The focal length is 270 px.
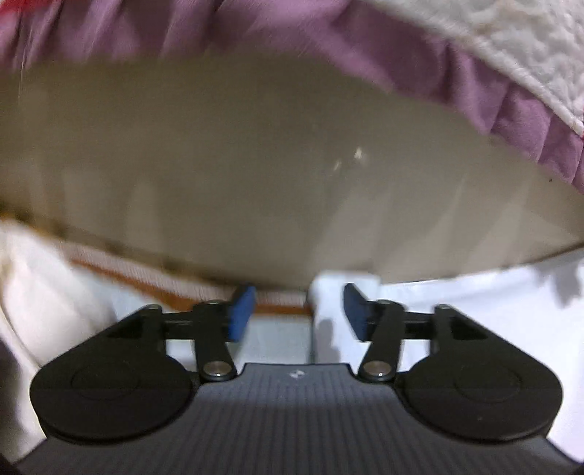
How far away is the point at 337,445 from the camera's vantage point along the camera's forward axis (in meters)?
0.038

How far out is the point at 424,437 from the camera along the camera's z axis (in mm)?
37

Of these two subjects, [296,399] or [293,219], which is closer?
[296,399]

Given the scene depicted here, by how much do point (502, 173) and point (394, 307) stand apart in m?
0.180

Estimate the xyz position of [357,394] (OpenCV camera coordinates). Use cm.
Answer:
(1.4, 3.7, 5.2)

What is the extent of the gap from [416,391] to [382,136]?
0.150 m

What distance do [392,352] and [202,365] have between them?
0.052 meters

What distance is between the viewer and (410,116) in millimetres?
153

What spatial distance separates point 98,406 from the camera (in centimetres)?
3.8

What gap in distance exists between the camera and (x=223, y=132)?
15.3 centimetres

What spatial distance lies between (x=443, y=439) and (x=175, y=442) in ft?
0.168

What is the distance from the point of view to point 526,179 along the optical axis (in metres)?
0.188

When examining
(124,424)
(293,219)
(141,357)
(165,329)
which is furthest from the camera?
(293,219)

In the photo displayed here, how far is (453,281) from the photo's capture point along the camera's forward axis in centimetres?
24.0

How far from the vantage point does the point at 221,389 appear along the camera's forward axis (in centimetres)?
5.3

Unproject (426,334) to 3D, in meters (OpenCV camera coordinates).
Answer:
(0.049, 0.040, 0.090)

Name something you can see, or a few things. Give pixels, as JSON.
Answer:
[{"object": "orange-striped blanket", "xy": [161, 285]}]

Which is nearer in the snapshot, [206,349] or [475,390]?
[475,390]
